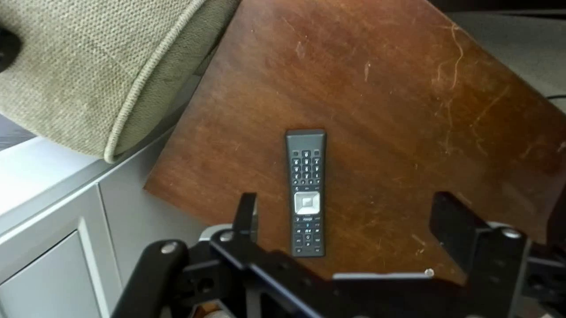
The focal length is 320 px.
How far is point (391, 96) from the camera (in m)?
0.40
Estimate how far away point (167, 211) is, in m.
0.59
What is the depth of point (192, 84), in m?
0.42
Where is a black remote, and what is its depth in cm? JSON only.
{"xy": [308, 176], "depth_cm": 43.2}
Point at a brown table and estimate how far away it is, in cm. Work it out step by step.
Location: (376, 110)
Endpoints: (210, 64), (548, 216)
Size in the image = sqrt((548 - 210)^2 + (216 - 64)^2) = 371 px
True size ≈ 52.0 cm
Depth = focal length * true size / size in the image = 320 * 52.0 / 371 = 44.9 cm
